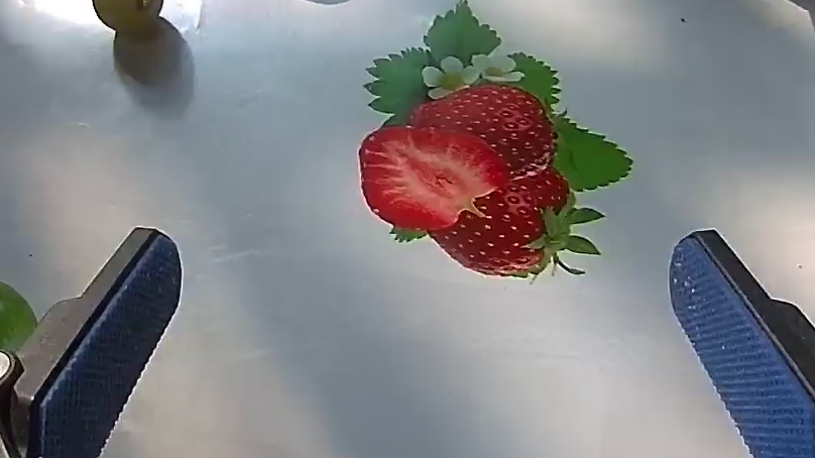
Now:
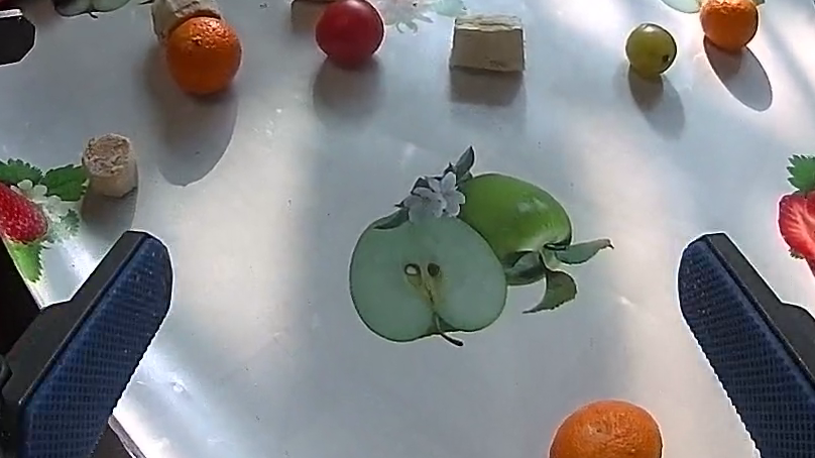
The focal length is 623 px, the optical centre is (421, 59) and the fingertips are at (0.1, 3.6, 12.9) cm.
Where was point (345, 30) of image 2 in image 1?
out of view
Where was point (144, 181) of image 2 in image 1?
out of view
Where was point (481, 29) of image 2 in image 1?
out of view
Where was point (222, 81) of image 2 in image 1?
out of view
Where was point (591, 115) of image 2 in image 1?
[53, 133]
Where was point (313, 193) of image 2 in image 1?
out of view
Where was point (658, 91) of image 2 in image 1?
[157, 49]
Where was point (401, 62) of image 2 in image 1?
out of view
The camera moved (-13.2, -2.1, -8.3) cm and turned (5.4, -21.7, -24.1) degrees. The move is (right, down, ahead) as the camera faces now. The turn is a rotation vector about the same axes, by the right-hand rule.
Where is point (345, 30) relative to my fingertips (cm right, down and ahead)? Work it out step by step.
Match in image 1: out of view, so can't triangulate
Estimated depth: about 29.2 cm
Right of the camera = (x - centre x) * depth / focal length = (345 - 421) * 29.2 / 623 = -3.6 cm
Down from the camera = (y - centre y) * depth / focal length = (30 - 59) * 29.2 / 623 = -1.4 cm
Offset = (right, down, depth) - fingertips = (-3.6, -1.4, 29.2) - (0.1, 3.6, 12.9) = (-3.7, -5.0, 16.3) cm
Would the fingertips close on that exact spot? no
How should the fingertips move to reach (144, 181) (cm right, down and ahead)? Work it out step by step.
Match in image 1: out of view, so can't triangulate
Estimated depth: about 24.7 cm
Right of the camera: about -12.0 cm
Down from the camera: about 5.3 cm
Offset = (right, down, depth) - fingertips = (-12.0, 5.3, 24.7) - (0.1, 3.6, 12.9) = (-12.1, 1.7, 11.8) cm
Would the fingertips close on that exact spot? no
